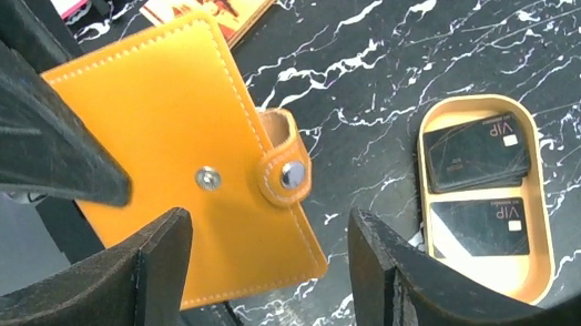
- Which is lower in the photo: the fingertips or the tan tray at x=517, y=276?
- the tan tray at x=517, y=276
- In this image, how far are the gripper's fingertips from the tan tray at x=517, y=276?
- ~36.6 centimeters
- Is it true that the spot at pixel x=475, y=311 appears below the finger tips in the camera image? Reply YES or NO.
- YES
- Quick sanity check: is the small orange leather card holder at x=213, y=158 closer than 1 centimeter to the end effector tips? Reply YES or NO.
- NO
